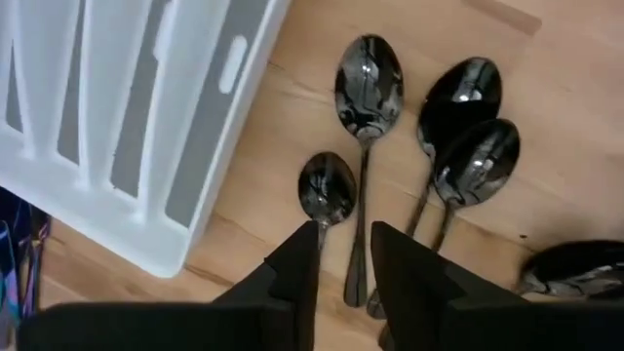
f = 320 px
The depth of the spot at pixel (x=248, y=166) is 25.3cm.
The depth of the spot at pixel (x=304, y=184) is 20.9cm.
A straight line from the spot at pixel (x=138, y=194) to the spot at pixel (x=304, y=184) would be 16.2cm long.
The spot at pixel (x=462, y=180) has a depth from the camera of 18.9cm.
